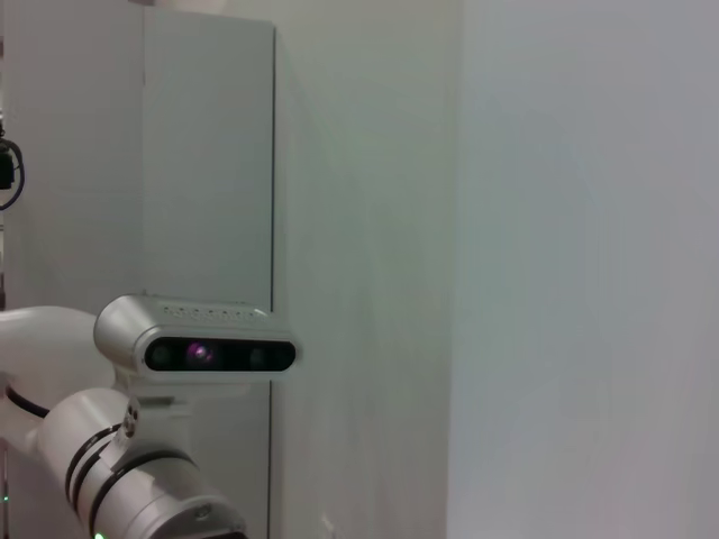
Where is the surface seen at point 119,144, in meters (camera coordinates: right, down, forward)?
(-0.734, -0.378, 2.034)

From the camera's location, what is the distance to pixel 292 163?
202.7 cm

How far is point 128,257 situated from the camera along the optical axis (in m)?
2.08

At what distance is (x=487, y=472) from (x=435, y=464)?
0.41 metres

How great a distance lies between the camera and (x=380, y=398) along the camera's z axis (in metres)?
1.39

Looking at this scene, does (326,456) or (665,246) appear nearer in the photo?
(665,246)

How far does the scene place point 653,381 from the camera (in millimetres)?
539

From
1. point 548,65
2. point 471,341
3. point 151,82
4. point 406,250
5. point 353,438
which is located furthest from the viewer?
point 151,82

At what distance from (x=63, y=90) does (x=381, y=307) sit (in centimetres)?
121.7

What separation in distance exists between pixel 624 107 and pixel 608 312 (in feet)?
0.57

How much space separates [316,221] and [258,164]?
1.529ft

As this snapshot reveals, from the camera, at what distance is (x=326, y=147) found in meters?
1.74

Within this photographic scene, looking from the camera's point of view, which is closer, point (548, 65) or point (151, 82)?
point (548, 65)

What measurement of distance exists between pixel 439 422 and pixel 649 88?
0.73 m

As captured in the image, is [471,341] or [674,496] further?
[471,341]

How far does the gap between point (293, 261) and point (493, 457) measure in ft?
4.37

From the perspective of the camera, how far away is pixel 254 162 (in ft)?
7.12

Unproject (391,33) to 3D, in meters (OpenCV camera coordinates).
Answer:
(0.049, -0.476, 1.364)

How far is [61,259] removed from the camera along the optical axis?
2.01 metres

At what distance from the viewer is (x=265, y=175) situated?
2.19 metres

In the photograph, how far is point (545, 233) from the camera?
67.1 centimetres

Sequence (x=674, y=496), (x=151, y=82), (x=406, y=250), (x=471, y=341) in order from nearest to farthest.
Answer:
(x=674, y=496)
(x=471, y=341)
(x=406, y=250)
(x=151, y=82)

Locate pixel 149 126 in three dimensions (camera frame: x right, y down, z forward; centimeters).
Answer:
(-65.1, -43.6, 205.5)
